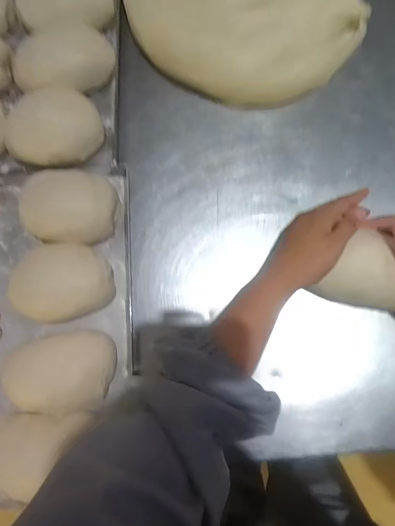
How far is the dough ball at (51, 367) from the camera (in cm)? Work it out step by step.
Endpoints: (0, 372), (115, 372)
Actual size ≈ 13.1 cm
Size in pixels = 115 - 0 = 115 px
Focal length ≈ 370 px
Depth = focal length · actual size / size in pixels = 370 · 13.1 / 115 = 42.1 cm
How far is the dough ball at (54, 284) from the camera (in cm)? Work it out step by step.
Endpoints: (8, 284), (114, 284)
Actual size ≈ 12.5 cm
Size in pixels = 114 - 8 = 106 px
Depth = focal length · actual size / size in pixels = 370 · 12.5 / 106 = 43.6 cm
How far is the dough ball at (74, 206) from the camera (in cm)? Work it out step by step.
Endpoints: (18, 206), (117, 206)
Actual size ≈ 12.0 cm
Size in pixels = 117 - 18 = 99 px
Depth = focal length · actual size / size in pixels = 370 · 12.0 / 99 = 44.8 cm
